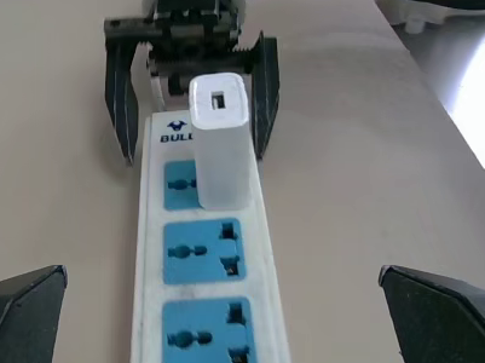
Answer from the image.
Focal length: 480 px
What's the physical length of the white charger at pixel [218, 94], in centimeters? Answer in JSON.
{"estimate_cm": 5.7}
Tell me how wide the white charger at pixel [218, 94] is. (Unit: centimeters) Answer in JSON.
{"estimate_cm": 2.2}
